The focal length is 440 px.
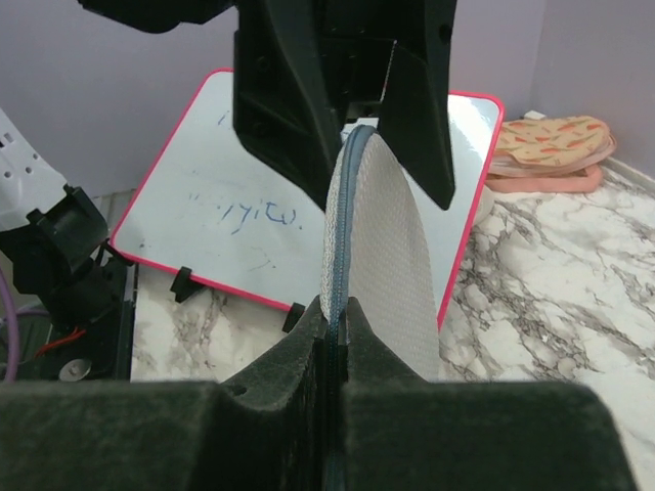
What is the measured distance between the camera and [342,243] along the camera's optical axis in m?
0.136

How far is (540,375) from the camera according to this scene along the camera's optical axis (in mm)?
390

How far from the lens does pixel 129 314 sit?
51.5 centimetres

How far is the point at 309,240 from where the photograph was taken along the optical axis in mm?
477

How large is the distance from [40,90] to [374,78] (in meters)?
0.600

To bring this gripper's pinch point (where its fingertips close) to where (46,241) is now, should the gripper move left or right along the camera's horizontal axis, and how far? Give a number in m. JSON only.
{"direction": "left", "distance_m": 0.258}

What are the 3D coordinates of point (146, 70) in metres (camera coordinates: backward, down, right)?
(-0.655, -0.253, -0.259)

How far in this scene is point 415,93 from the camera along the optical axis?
0.660 ft

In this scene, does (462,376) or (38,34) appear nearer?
(462,376)

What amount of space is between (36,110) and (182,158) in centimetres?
24.2

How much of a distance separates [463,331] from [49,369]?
16.47 inches

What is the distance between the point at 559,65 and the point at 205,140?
0.627 meters

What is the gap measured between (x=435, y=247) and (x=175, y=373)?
0.284 meters

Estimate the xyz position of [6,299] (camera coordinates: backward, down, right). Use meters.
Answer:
(-0.446, 0.052, -0.310)

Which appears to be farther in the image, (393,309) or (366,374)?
(393,309)

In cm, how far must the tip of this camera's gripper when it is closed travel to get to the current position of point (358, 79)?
12.7

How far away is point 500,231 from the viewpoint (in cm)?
56.3

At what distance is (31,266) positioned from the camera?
1.411 ft

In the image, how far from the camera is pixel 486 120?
473mm

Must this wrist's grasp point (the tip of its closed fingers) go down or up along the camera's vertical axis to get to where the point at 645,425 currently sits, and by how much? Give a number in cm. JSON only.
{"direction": "down", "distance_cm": 12.8}

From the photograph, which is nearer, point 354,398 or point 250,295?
point 354,398

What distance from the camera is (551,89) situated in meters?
0.797

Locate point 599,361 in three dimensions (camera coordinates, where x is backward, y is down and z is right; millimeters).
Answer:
(-394, 108, 253)

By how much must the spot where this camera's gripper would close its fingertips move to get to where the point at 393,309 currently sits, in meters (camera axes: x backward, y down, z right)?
(-0.029, 0.007, 0.024)

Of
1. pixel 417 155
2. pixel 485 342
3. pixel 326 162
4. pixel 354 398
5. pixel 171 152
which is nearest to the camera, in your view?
pixel 354 398

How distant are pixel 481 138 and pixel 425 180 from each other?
299 millimetres

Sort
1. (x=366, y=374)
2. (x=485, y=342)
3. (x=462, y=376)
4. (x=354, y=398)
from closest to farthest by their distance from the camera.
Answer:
(x=354, y=398), (x=366, y=374), (x=462, y=376), (x=485, y=342)
